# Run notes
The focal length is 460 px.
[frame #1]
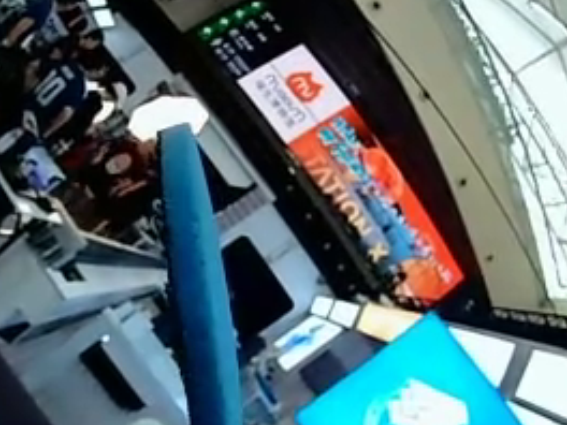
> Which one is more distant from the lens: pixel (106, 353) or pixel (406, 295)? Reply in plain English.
For pixel (106, 353) versus pixel (406, 295), the deeper object is pixel (406, 295).
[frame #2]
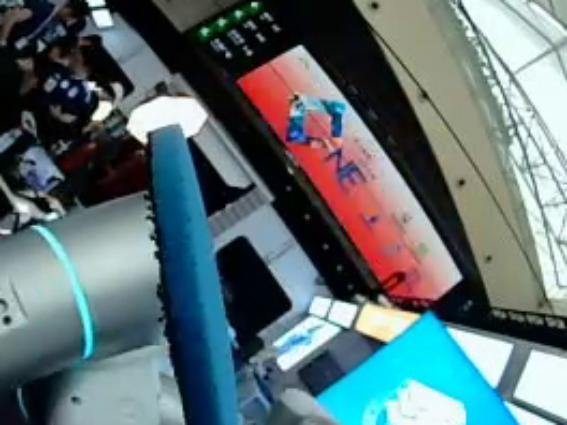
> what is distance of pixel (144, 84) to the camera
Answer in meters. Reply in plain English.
Pixel (144, 84) sits 6.87 m from the camera.
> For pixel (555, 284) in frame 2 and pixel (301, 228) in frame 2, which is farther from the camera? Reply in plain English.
Between pixel (555, 284) in frame 2 and pixel (301, 228) in frame 2, the object deeper in the scene is pixel (301, 228) in frame 2.
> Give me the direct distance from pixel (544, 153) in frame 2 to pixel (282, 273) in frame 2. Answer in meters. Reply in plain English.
A straight line from pixel (544, 153) in frame 2 to pixel (282, 273) in frame 2 would be 4.40 m long.
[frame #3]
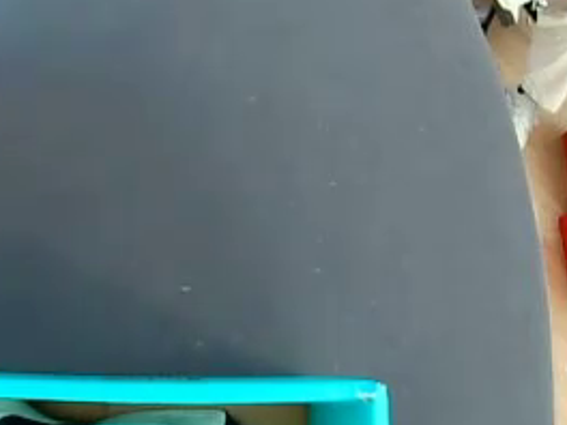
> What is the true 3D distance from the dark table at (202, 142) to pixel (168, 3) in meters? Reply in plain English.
The 3D distance between the dark table at (202, 142) and pixel (168, 3) comes to 0.17 m.
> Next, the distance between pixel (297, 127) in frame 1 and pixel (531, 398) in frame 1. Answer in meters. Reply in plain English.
The distance separating pixel (297, 127) in frame 1 and pixel (531, 398) in frame 1 is roughly 5.14 m.
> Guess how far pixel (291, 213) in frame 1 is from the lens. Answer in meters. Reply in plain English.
Pixel (291, 213) in frame 1 is at a depth of 7.28 m.
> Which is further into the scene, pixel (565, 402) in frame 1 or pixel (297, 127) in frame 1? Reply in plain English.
Comparing pixel (565, 402) in frame 1 with pixel (297, 127) in frame 1, the object at greater depth is pixel (297, 127) in frame 1.
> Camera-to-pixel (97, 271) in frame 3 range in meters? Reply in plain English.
Judging by eye, pixel (97, 271) in frame 3 is 0.32 m from the camera.
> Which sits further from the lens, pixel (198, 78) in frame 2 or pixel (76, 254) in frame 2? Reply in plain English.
As for pixel (76, 254) in frame 2 and pixel (198, 78) in frame 2, the farther away is pixel (198, 78) in frame 2.
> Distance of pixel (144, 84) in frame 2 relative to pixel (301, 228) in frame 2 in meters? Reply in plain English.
Measured point to point, pixel (301, 228) in frame 2 and pixel (144, 84) in frame 2 are 3.46 m apart.
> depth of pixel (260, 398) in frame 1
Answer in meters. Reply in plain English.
The estimated depth of pixel (260, 398) in frame 1 from the camera is 5.68 m.
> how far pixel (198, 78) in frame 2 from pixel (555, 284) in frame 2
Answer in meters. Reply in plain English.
In the real scene, pixel (198, 78) in frame 2 and pixel (555, 284) in frame 2 are separated by 6.24 m, point to point.
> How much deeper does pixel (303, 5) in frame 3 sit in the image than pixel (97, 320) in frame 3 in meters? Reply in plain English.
Relative to the camera, pixel (303, 5) in frame 3 is deeper than pixel (97, 320) in frame 3 by 0.14 m.
